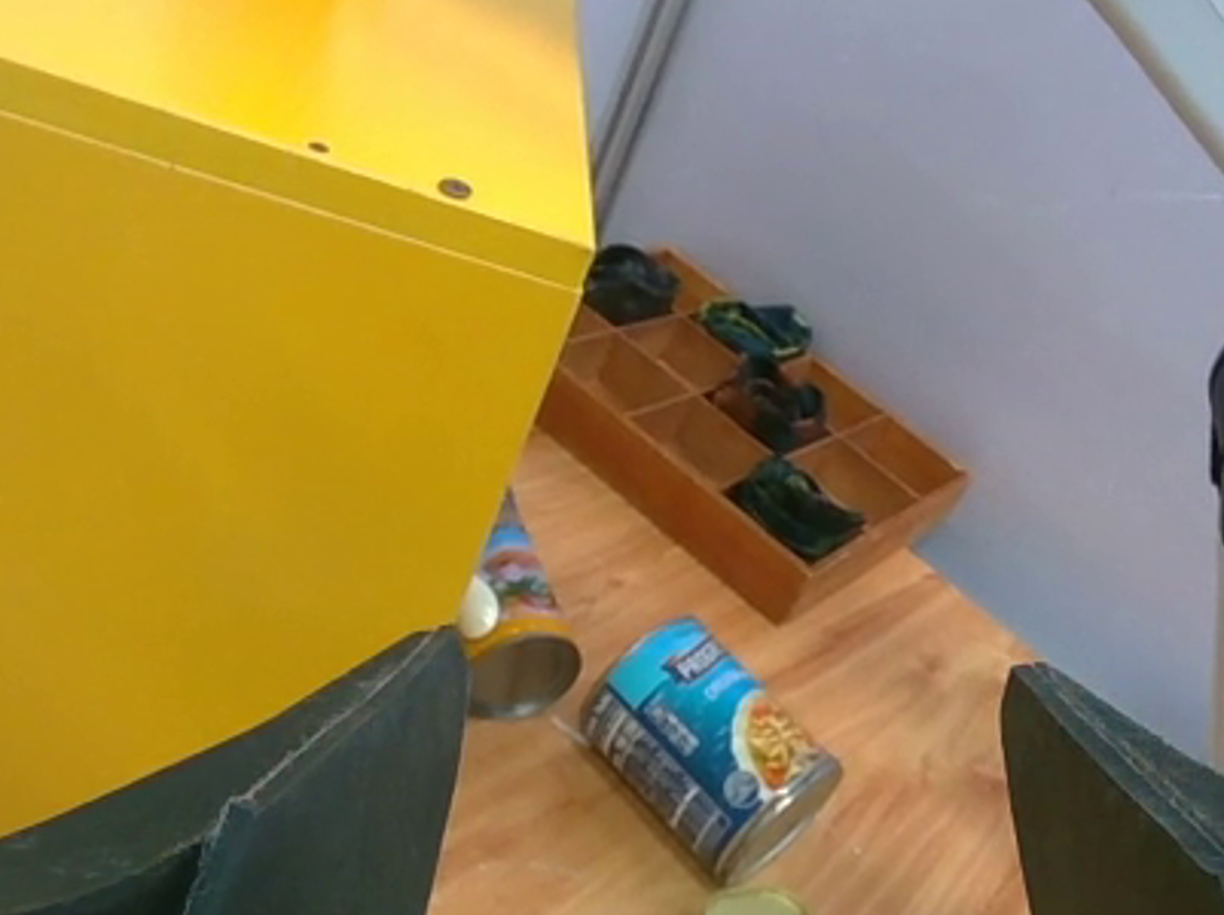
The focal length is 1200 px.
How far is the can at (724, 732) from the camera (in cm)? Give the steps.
Physical span ≈ 8.1 cm
Edges: (651, 806), (765, 692)
Span in pixels = √((765 - 651)² + (806 - 692)²) = 161 px
Depth = focal length × physical span / span in pixels = 1200 × 8.1 / 161 = 60.4 cm
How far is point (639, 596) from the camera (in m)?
0.76
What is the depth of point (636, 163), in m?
1.08
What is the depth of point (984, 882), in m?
0.69
